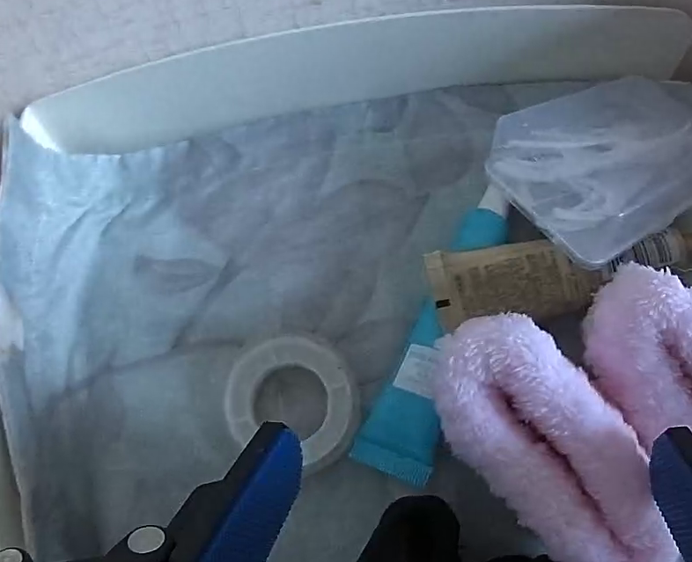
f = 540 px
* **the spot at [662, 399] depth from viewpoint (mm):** 115
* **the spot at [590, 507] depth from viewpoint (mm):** 114
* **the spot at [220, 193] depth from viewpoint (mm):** 230
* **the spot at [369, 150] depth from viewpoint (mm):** 233
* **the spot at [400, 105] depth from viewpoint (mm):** 244
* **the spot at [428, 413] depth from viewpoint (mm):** 172
